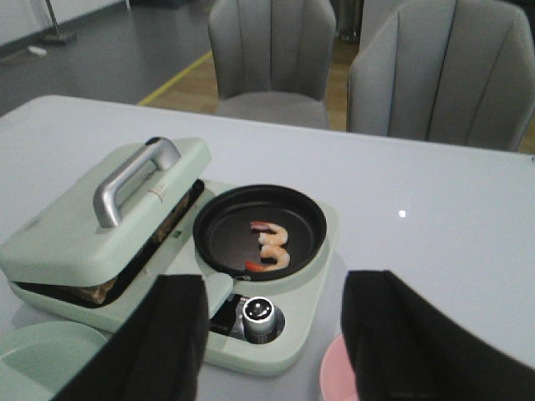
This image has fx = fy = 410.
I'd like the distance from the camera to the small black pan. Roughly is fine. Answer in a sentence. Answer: Seen from the camera, the small black pan lies at a depth of 52 cm.
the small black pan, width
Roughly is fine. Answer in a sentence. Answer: The small black pan is roughly 16 cm across.
